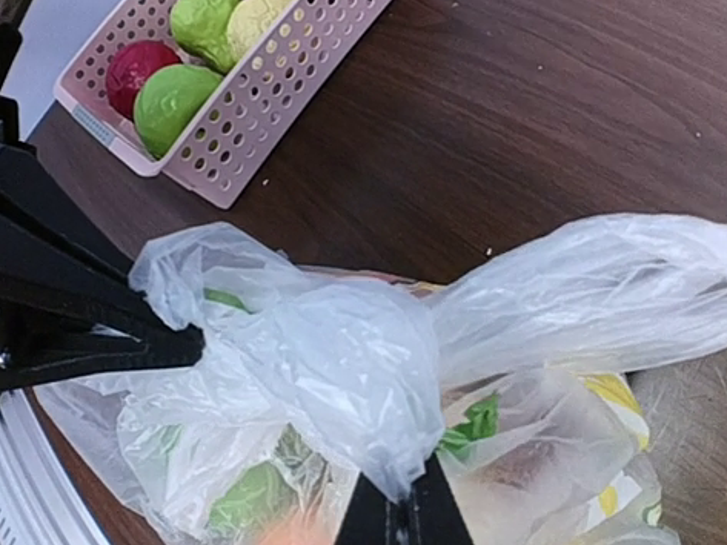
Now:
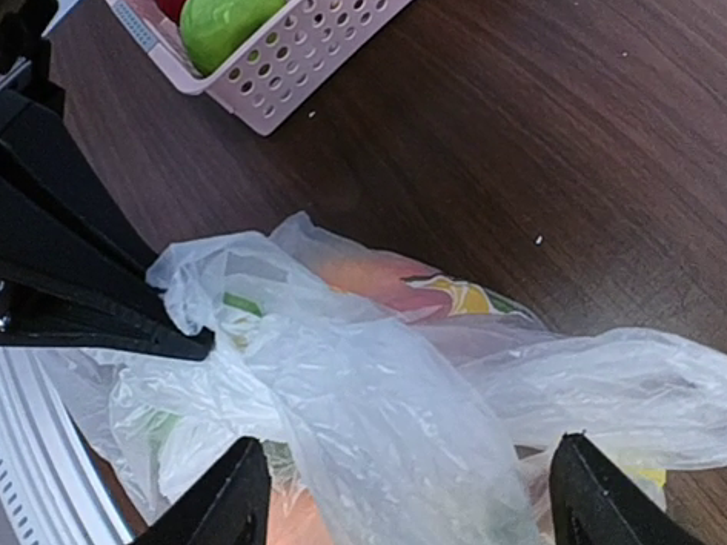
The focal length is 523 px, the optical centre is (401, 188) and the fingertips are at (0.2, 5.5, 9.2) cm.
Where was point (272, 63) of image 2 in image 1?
[219, 138]
